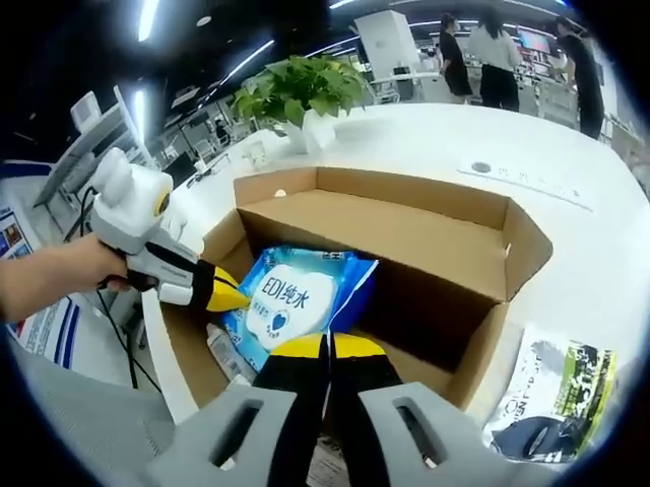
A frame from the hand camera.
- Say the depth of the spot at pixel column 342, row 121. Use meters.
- 0.802 m
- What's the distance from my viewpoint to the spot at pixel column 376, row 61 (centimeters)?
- 358.2 cm
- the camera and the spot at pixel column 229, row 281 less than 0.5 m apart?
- Yes
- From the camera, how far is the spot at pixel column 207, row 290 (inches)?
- 6.7 in
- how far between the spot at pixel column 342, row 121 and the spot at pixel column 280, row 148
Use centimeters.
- 28.6 cm
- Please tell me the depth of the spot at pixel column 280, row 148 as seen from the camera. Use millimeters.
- 779 mm
